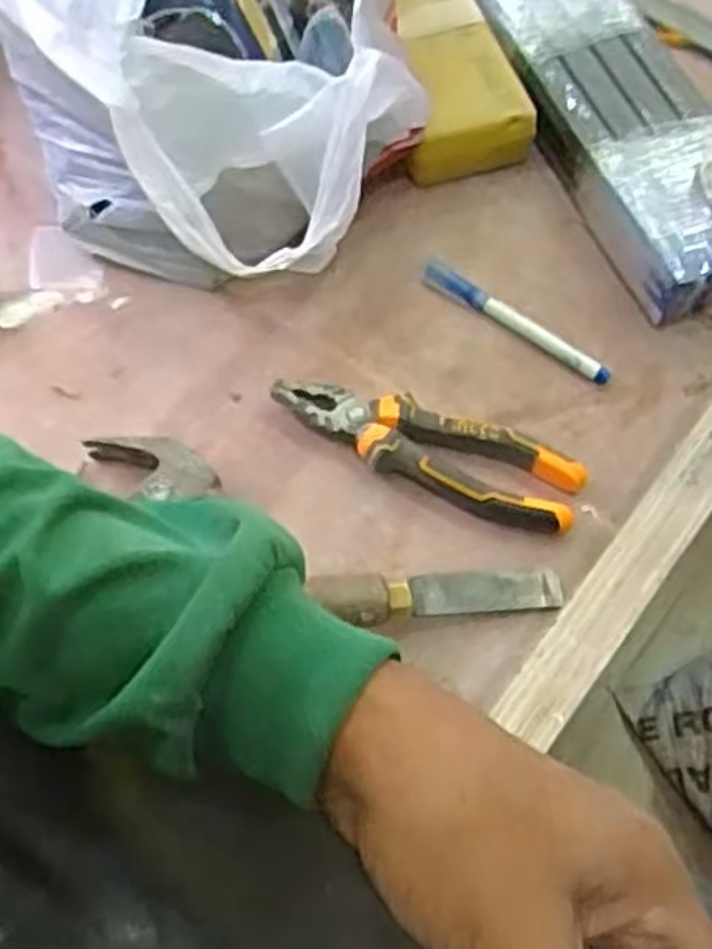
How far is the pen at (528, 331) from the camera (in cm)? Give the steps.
Opposite edges: (424, 268), (610, 379)
Physical size across the line of sight: about 14.4 cm
Size in pixels = sqrt((610 - 424)^2 + (379 - 268)^2) = 217 px
Focal length: about 980 px
Distance from the camera = focal length * physical size / size in pixels = 980 * 14.4 / 217 = 65.0 cm
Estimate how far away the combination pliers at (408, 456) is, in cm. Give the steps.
Opposite edges: (274, 384), (582, 486)
Physical size across the line of sight: about 19.7 cm
Size in pixels = sqrt((582 - 274)^2 + (486 - 384)^2) = 324 px
Distance from the camera = focal length * physical size / size in pixels = 980 * 19.7 / 324 = 59.6 cm
